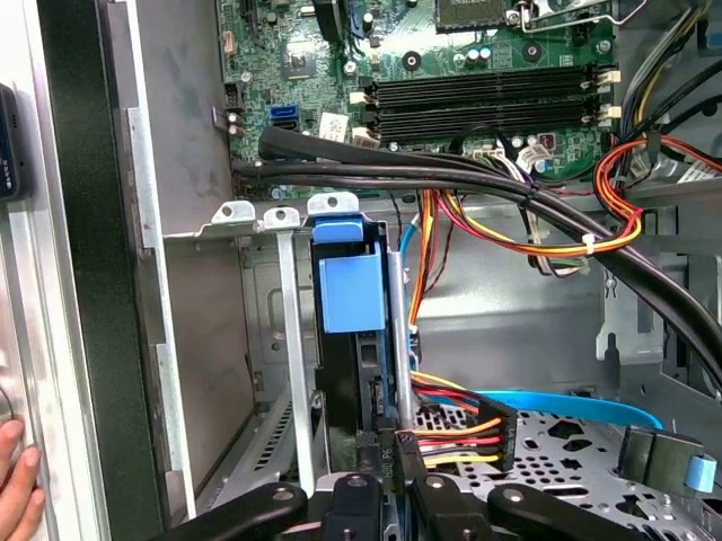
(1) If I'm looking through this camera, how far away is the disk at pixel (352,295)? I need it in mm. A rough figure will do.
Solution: Around 153 millimeters
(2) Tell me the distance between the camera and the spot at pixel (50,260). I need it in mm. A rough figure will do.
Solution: Around 319 millimeters
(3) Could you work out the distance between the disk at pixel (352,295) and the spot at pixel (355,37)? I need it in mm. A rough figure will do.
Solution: Around 198 millimeters
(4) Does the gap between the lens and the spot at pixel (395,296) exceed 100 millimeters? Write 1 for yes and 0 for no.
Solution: 1
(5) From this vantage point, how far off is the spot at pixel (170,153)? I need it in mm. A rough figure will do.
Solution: Around 213 millimeters
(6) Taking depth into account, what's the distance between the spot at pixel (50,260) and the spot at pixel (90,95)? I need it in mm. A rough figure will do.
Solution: Around 239 millimeters
